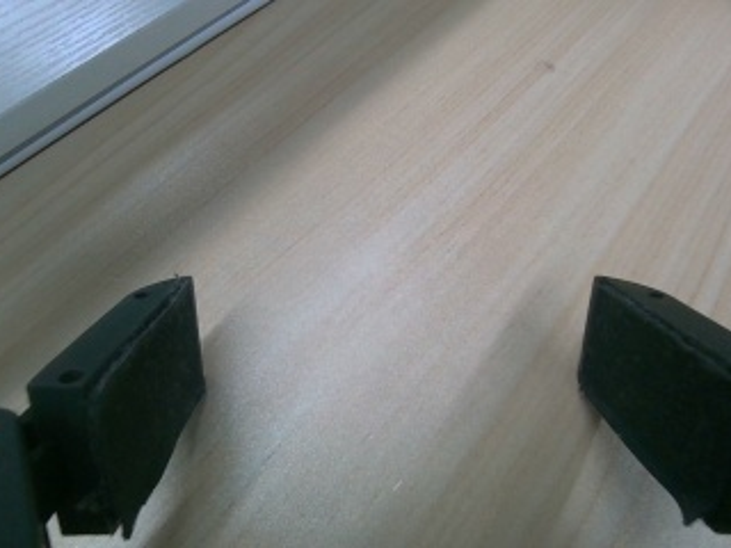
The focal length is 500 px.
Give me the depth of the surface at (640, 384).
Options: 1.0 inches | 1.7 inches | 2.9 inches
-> 2.9 inches
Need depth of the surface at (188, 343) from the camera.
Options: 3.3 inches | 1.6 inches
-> 3.3 inches
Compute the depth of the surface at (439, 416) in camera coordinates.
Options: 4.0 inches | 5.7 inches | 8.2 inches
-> 4.0 inches
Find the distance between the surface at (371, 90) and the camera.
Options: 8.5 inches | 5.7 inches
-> 5.7 inches
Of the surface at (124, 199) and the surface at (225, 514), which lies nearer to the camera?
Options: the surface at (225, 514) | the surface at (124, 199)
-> the surface at (225, 514)
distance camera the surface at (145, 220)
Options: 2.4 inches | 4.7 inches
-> 4.7 inches
